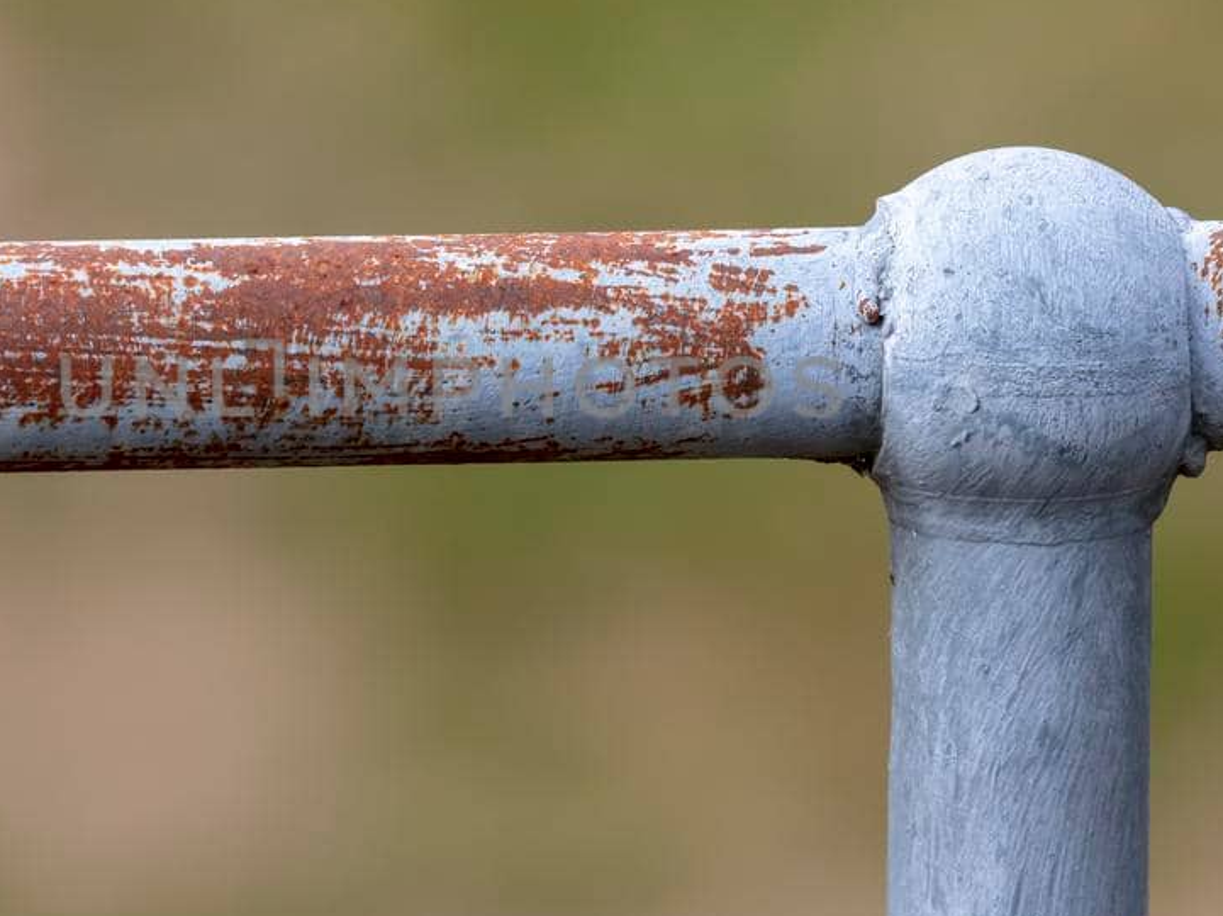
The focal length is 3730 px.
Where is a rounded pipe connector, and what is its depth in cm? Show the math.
Pixel: (1032, 348)
Edges: (1027, 148), (1037, 541)
Size in the image = √((1037 - 1027)² + (541 - 148)²) = 393 px
True size ≈ 7.3 cm
Distance = focal length × true size / size in the image = 3730 × 7.3 / 393 = 69.3 cm
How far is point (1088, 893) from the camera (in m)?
0.724
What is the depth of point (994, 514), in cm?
70.8
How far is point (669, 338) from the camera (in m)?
0.686
